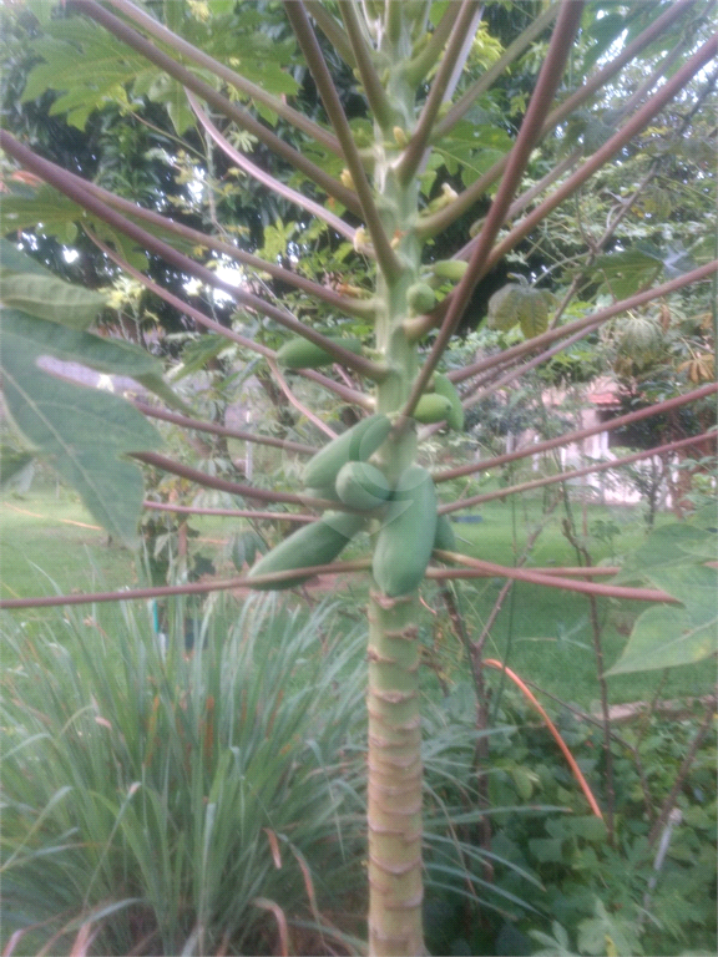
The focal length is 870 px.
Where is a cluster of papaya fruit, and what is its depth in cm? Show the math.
Pixel: (364, 501)
Endpoints: (249, 573), (431, 484)
Apparent size = sqrt((431 - 249)**2 + (573 - 484)**2) = 203 px
Actual size ~ 29.1 cm
Depth = focal length * actual size / apparent size = 870 * 29.1 / 203 = 124.7 cm
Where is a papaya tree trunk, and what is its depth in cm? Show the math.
Pixel: (395, 779)
Endpoints: (393, 599), (395, 953)
Apparent size = sqrt((395 - 393)**2 + (953 - 599)**2) = 354 px
Actual size ~ 52.7 cm
Depth = focal length * actual size / apparent size = 870 * 52.7 / 354 = 129.5 cm
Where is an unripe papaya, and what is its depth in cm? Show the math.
Pixel: (406, 533)
Endpoints: (392, 597), (420, 466)
Apparent size = sqrt((420 - 392)**2 + (597 - 466)**2) = 134 px
Actual size ~ 18.6 cm
Depth = focal length * actual size / apparent size = 870 * 18.6 / 134 = 120.8 cm
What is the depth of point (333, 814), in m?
1.936
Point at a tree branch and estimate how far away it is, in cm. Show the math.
Pixel: (231, 251)
Endpoints: (46, 161), (373, 315)
Apparent size = sqrt((373 - 46)**2 + (315 - 161)**2) = 361 px
Actual size ~ 54.5 cm
Depth = focal length * actual size / apparent size = 870 * 54.5 / 361 = 131.3 cm
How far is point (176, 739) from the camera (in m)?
1.924
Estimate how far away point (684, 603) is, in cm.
101.6
